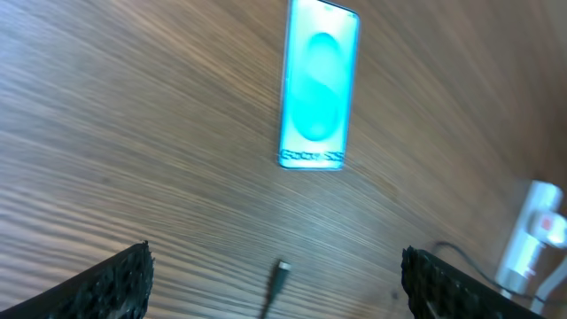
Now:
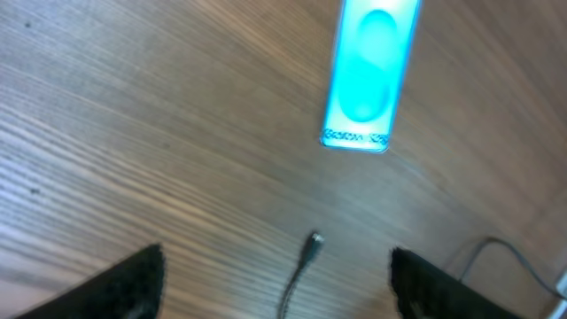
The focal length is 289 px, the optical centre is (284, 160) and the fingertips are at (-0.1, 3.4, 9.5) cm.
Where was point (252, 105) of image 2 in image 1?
[205, 128]
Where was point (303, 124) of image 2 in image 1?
[259, 146]
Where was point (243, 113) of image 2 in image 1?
[195, 138]
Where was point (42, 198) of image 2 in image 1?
out of view
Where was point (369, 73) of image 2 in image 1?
[320, 92]
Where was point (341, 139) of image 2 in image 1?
[299, 159]
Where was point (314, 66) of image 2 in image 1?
[265, 87]
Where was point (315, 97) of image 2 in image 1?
[270, 117]
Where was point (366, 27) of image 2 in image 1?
[312, 48]
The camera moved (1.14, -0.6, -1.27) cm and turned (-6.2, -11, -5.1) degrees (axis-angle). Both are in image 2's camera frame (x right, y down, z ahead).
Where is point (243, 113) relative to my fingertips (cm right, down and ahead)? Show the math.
In image 1: (195, 138)
Lens distortion: small
With the camera's turn undone = (195, 138) rotated by (6.2, 11, 5.1) degrees = (256, 102)
Disparity in x = 256 - 243 = 13 px
Pixels from centre = 256 - 284 = -28 px
Depth = (focal length * move right - pixels from centre * move ahead) / disparity = (289 * 1.14 - (-28) * (-1.27)) / 13 = (329.46 - 35.56) / 13 = 293.9 / 13 = 22.6 cm
Right of the camera = (x - centre x) * depth / focal length = (243 - 284) * 22.6 / 289 = -3.2 cm
Down from the camera = (y - centre y) * depth / focal length = (113 - 160) * 22.6 / 289 = -3.7 cm
From the fingertips = (right, down, depth) - fingertips = (-3.2, -3.7, 22.6) - (-0.1, 3.4, 9.5) = (-3.1, -7.1, 13.1) cm
Is that point where the fingertips would close? no
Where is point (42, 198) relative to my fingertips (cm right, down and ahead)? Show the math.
In image 1: out of view, so can't triangulate
Depth: about 20.3 cm
Right of the camera: about -17.2 cm
Down from the camera: about 2.7 cm
From the fingertips = (right, down, depth) - fingertips = (-17.2, 2.7, 20.3) - (-0.1, 3.4, 9.5) = (-17.1, -0.7, 10.8) cm
Is that point where the fingertips would close? no
